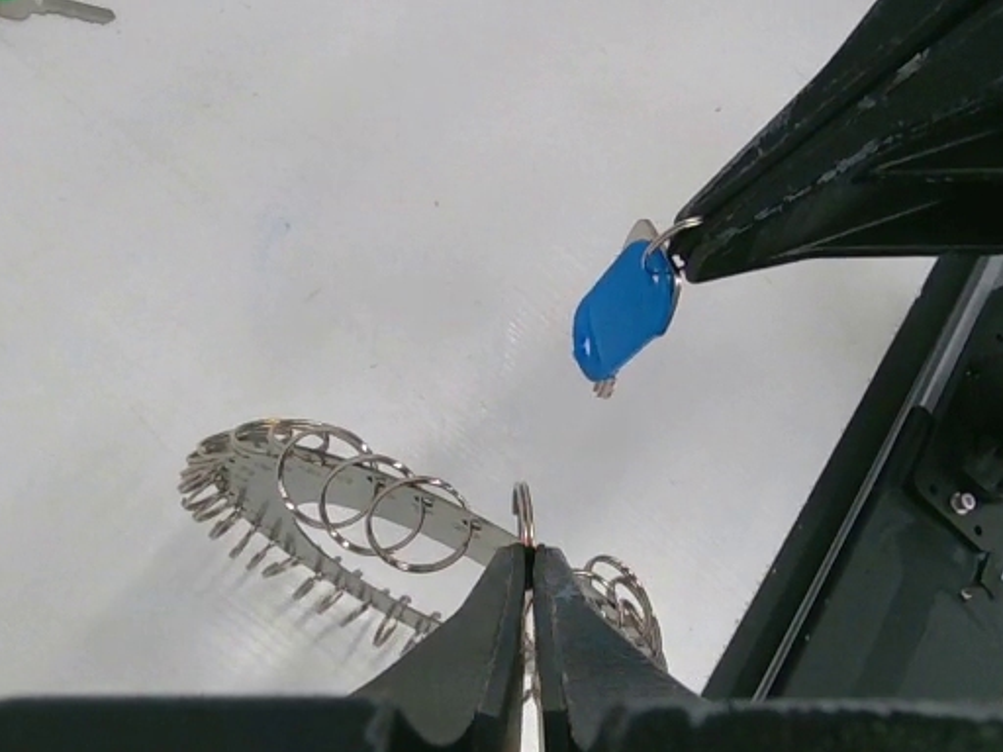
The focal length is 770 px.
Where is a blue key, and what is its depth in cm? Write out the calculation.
Location: (625, 310)
Opposite edges: (594, 287), (660, 333)
Apparent span = √((660 − 594)² + (333 − 287)²) = 80 px
Real span ≈ 1.7 cm
Depth = focal length × real span ÷ apparent span = 770 × 1.7 ÷ 80 = 16.4 cm
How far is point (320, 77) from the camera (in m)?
0.391
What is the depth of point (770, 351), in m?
0.454
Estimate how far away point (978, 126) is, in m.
0.140
